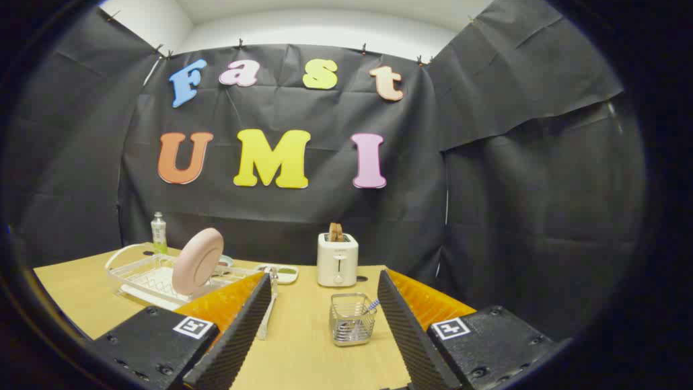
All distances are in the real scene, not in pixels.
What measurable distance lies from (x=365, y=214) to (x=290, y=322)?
725mm

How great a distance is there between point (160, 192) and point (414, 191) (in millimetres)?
1310

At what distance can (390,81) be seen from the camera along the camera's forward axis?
109.9cm

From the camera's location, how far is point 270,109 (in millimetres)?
965

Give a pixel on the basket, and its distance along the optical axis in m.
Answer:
(352, 319), 0.303 m

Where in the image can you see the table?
(301, 366)

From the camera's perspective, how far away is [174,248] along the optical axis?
78.6 centimetres

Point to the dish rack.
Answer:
(151, 276)

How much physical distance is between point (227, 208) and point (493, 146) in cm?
121.6

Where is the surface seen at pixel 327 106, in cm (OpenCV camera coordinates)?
(-9.3, -52.9, 104.2)

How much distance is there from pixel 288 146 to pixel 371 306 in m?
0.87

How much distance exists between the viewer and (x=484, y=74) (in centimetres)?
69.8

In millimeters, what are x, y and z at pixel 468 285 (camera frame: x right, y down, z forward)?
(578, 481, 803)

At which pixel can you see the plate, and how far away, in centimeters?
[198,261], 35.4 centimeters

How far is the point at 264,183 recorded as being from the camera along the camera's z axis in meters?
0.94

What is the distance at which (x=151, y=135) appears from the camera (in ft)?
2.50

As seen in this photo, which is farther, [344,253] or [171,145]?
[171,145]

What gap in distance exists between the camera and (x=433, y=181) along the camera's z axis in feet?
3.51

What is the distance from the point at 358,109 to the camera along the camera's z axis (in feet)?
3.50

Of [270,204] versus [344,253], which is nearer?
[344,253]

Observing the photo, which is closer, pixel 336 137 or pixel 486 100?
pixel 486 100
